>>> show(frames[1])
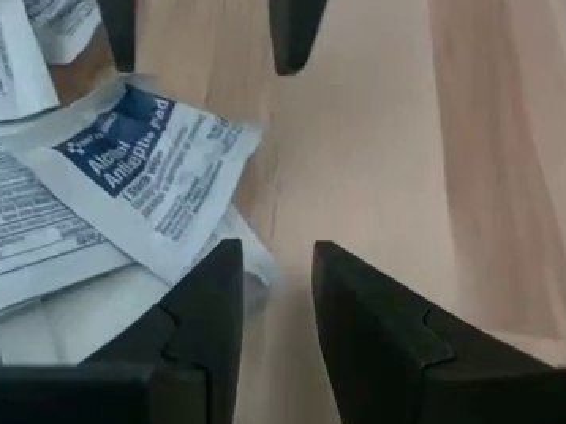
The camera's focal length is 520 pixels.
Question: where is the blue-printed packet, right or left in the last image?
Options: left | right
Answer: left

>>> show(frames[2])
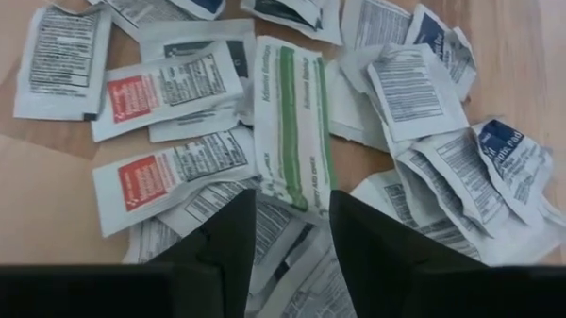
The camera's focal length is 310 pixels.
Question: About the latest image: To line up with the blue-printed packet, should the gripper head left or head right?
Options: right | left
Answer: right

